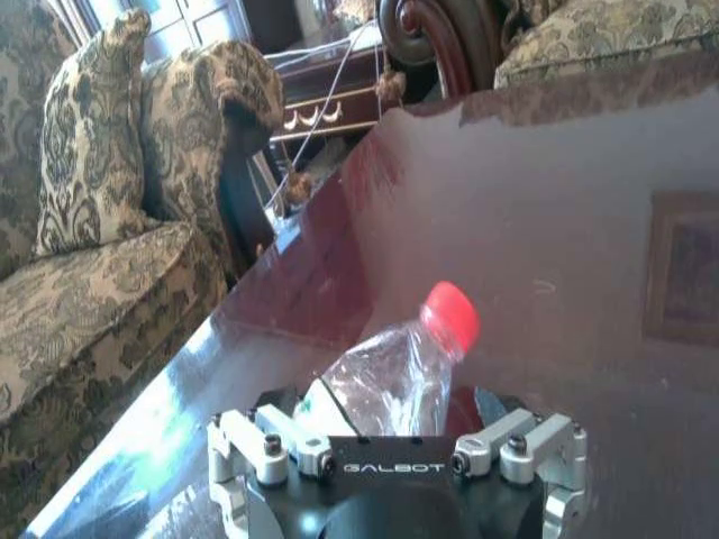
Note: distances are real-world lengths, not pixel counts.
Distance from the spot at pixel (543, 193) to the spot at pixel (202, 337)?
34.4 cm

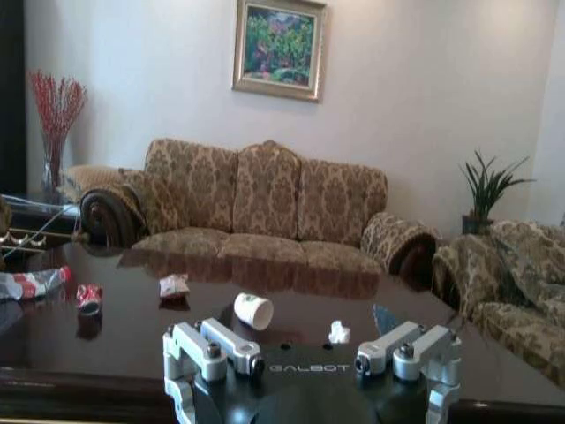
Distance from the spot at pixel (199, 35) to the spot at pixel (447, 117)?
240.6 cm

